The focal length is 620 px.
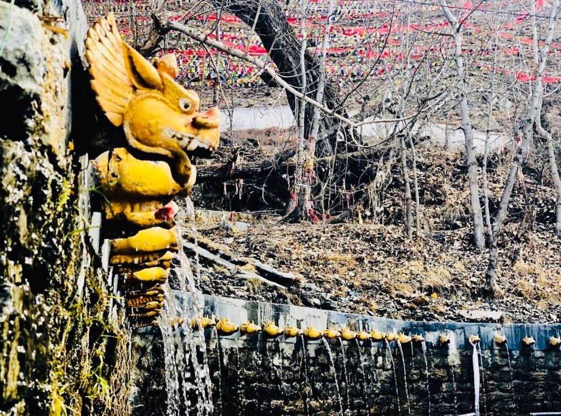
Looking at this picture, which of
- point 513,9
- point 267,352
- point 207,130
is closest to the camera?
point 207,130

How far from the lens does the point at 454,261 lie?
11.5m

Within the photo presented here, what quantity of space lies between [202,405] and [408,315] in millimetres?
4553

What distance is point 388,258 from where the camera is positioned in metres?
11.2

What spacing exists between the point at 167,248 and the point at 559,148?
627 inches

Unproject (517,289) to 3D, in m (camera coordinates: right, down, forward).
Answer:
(4.01, 1.38, 10.54)

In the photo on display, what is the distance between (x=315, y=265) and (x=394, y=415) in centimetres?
371

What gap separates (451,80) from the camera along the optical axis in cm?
1351

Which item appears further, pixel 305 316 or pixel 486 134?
pixel 486 134

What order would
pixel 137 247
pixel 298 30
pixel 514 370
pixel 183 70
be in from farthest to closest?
pixel 183 70, pixel 298 30, pixel 514 370, pixel 137 247

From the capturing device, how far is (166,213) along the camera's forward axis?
196 centimetres

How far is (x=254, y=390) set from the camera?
5895 mm

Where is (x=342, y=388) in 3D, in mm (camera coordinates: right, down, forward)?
(647, 1895, 6543)

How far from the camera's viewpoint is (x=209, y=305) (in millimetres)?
5824

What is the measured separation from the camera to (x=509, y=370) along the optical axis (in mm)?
7504

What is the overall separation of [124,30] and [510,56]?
1420cm

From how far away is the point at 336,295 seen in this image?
9.20 m

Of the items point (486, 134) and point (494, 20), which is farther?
point (494, 20)

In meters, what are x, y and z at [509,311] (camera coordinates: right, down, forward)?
(3.59, 1.62, 9.80)

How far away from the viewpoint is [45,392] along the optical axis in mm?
1310

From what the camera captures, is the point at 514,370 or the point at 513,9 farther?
the point at 513,9

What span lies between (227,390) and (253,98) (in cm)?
1349

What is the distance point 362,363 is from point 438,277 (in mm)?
4211
